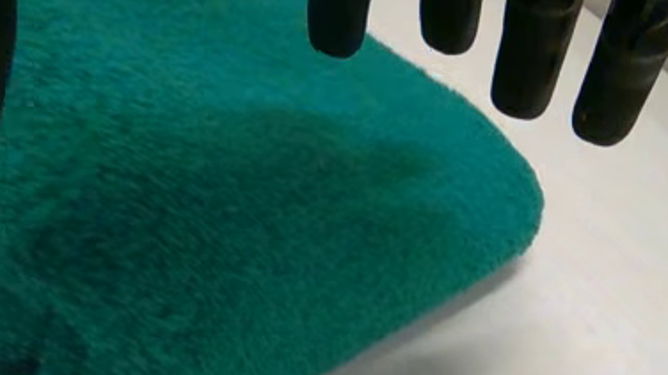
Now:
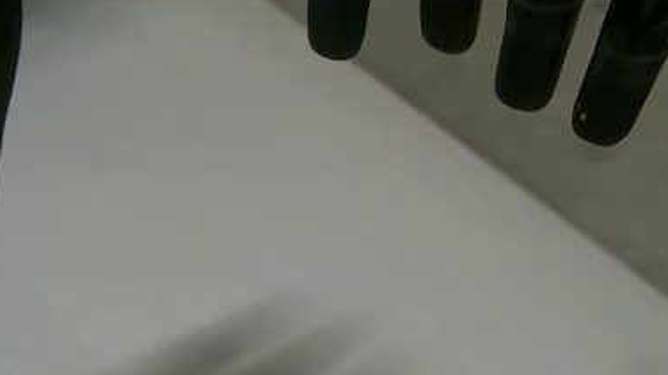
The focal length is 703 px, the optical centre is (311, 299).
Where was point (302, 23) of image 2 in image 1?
hidden
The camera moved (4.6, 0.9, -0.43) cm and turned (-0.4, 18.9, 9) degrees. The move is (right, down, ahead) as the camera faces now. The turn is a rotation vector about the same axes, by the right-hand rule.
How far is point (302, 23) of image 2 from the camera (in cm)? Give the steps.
Match in image 1: hidden, so can't triangulate
Estimated depth ≈ 74.7 cm
